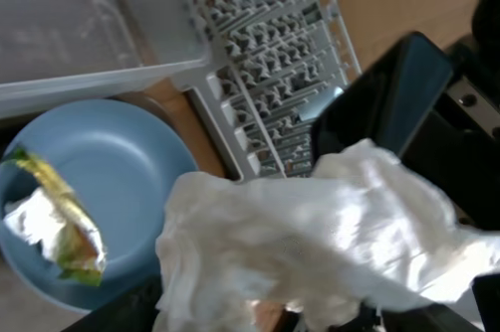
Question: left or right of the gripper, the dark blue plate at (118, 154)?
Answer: Left.

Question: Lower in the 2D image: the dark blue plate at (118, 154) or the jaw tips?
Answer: The jaw tips.

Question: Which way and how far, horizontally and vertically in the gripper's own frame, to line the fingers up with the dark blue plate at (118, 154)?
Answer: Left 17.2 cm; down 5.9 cm.

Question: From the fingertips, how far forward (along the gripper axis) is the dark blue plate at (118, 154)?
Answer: 25.9 cm.

